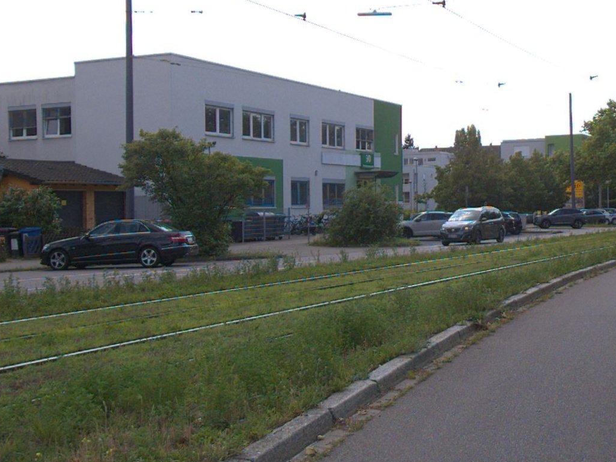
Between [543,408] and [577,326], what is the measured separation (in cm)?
486

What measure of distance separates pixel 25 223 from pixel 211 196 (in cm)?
708

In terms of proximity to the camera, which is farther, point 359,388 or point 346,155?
point 346,155

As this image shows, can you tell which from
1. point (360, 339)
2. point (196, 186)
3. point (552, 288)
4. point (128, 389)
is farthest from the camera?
point (196, 186)

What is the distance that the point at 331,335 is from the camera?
8.70 m

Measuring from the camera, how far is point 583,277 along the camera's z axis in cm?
1896

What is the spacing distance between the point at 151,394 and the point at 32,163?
4197cm

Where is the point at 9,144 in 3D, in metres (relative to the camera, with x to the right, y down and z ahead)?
(-16.70, -4.68, 55.88)

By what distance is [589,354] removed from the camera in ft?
31.5

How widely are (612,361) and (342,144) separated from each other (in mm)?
58475

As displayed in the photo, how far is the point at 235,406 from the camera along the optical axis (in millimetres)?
6791

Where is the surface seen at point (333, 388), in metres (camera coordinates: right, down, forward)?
(0.20, 1.11, 7.21)

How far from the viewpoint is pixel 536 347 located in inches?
390

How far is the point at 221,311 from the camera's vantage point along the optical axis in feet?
48.5

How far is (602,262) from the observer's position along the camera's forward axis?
22.1m

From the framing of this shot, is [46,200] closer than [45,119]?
Yes

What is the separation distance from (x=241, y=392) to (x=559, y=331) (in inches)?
228

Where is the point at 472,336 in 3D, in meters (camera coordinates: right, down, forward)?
(1.85, 1.13, 10.78)

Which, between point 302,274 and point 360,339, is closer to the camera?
point 360,339

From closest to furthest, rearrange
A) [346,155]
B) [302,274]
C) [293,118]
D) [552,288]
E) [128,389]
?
[128,389], [552,288], [302,274], [293,118], [346,155]

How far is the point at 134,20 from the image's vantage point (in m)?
39.7

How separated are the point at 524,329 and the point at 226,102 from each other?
4434cm

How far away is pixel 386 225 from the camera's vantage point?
4599 centimetres
